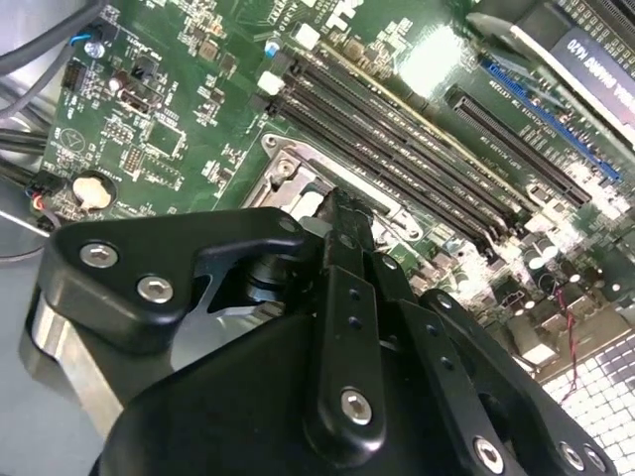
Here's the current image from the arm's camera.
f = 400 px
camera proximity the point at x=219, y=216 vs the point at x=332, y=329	the point at x=332, y=329
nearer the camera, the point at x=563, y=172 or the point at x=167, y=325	the point at x=167, y=325
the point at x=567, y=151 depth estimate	191 mm
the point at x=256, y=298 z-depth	106 mm
